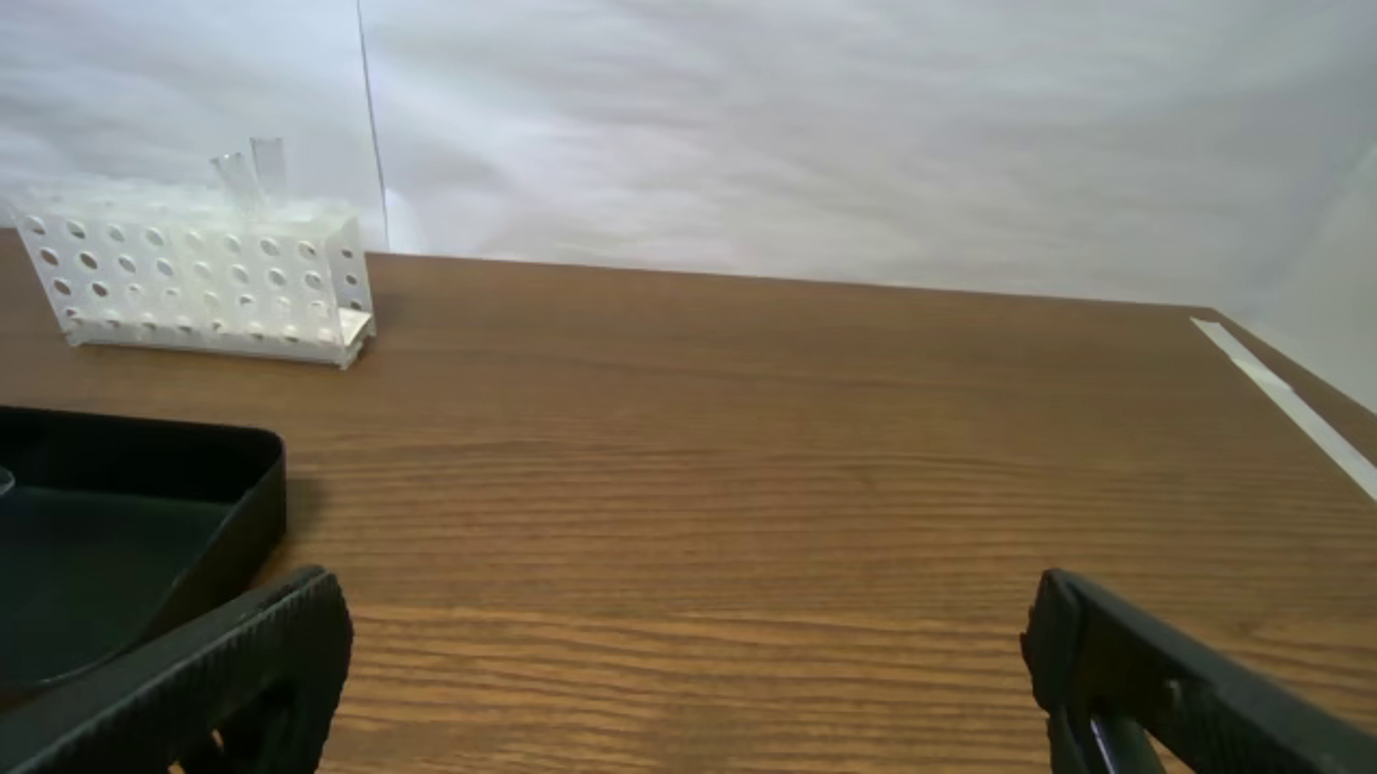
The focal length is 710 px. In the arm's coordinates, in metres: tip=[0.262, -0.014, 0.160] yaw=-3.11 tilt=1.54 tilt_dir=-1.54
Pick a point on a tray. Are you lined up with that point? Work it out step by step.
Tray: at (151, 443)
Spot straight below the gripper: below the picture
Error right in the picture: about -0.242 m
Error up in the picture: about 0.193 m
Picture right, in the arm's axes = (cos(yaw), sin(yaw)) = (cos(-3.11), sin(-3.11)) = (-1.000, -0.032)
Picture up, in the arm's axes = (-sin(yaw), cos(yaw)) = (0.032, -1.000)
Move = error right * picture right + error up * picture up = -0.242 * (-1.000, -0.032) + 0.193 * (0.032, -1.000) = (0.248, -0.185) m
Goal = tip + move = (0.262, -0.014) + (0.248, -0.185) = (0.510, -0.199) m
Distance to move = sqrt(0.248^2 + (-0.185)^2) = 0.309 m
Lined up (within 0.02 m)? 0.309 >= 0.02, so no
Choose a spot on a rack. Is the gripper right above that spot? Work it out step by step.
Rack: at (205, 276)
Spot straight below the gripper: below the picture
Error right in the picture: about -0.288 m
Error up in the picture: about 0.322 m
Picture right, in the arm's axes = (cos(yaw), sin(yaw)) = (cos(-3.11), sin(-3.11)) = (-1.000, -0.032)
Picture up, in the arm's axes = (-sin(yaw), cos(yaw)) = (0.032, -1.000)
Move = error right * picture right + error up * picture up = -0.288 * (-1.000, -0.032) + 0.322 * (0.032, -1.000) = (0.298, -0.313) m
Goal = tip + move = (0.262, -0.014) + (0.298, -0.313) = (0.560, -0.327) m
Distance to move = sqrt(0.298^2 + (-0.313)^2) = 0.432 m
Lined up (within 0.02 m)? 0.432 >= 0.02, so no
